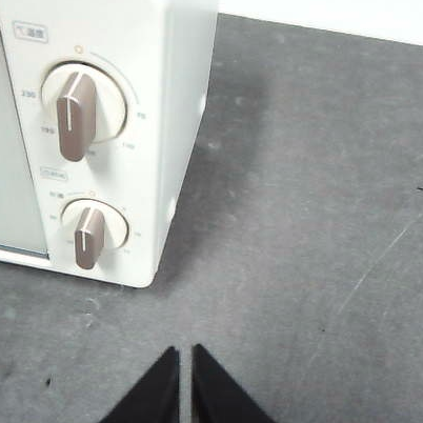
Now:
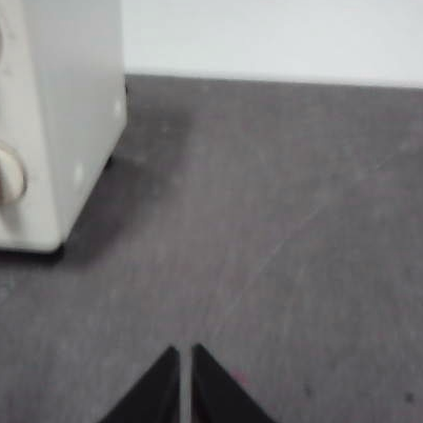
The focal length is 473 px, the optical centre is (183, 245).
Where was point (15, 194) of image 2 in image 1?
[116, 244]
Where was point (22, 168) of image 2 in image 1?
[127, 224]
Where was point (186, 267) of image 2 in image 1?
[267, 301]
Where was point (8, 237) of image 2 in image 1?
[102, 272]
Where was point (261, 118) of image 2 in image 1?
[343, 92]
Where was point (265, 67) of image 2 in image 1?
[350, 18]
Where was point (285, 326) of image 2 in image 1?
[366, 386]
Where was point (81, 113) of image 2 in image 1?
[181, 143]
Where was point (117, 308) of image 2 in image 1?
hidden
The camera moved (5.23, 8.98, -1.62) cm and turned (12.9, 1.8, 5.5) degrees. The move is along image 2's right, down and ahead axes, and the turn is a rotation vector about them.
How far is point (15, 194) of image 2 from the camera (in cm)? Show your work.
In image 1: (116, 244)
Lens distortion: small
Corrected for the turn = (116, 244) rotated by (-12.9, -1.8, -5.5) degrees = (104, 360)
Shift in y = 360 − 194 = 166 px
Pixels from centre = 360 − 245 = 115 px
Depth = (focal length × move down − pixels from centre × move ahead) ÷ shift = (473 × 8.98 − 115 × (-1.62)) ÷ 166 = (4247.54 − (-186.3)) ÷ 166 = 4433.84 ÷ 166 = 26.7 cm
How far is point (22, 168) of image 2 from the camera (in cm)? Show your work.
In image 1: (127, 224)
Lens distortion: small
Corrected for the turn = (127, 224) rotated by (-12.9, -1.8, -5.5) degrees = (114, 338)
Shift in y = 338 − 168 = 170 px
Pixels from centre = 338 − 245 = 93 px
Depth = (focal length × move down − pixels from centre × move ahead) ÷ shift = (473 × 8.98 − 93 × (-1.62)) ÷ 170 = (4247.54 − (-150.66)) ÷ 170 = 4398.2 ÷ 170 = 25.9 cm
